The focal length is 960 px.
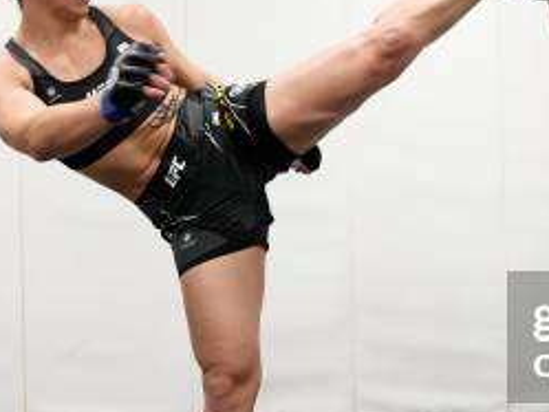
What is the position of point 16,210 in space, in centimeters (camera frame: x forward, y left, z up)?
(366, 94, -1)

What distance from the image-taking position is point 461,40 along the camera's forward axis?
3.67 metres

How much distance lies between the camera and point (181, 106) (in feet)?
7.10

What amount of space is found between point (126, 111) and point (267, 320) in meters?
2.00

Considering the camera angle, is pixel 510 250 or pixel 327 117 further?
pixel 510 250

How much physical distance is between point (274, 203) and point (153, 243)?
47 cm

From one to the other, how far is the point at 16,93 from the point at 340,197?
1.79 metres

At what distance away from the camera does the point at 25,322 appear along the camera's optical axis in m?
3.68

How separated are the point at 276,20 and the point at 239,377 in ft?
6.25

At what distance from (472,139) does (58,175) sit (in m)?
1.57

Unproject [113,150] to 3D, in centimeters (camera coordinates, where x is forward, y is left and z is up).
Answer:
(209, 34, 12)

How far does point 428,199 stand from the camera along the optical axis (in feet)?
12.0

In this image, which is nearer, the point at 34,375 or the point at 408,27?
the point at 408,27

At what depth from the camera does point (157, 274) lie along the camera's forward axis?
366 cm

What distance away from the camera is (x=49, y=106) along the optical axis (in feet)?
6.71

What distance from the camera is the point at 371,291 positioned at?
3649mm

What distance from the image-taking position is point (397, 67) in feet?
6.42

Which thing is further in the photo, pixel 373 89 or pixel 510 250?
pixel 510 250

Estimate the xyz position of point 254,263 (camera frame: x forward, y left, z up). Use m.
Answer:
(2.10, 0.04, -0.12)

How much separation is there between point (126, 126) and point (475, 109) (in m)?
1.94

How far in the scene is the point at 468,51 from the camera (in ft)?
12.0
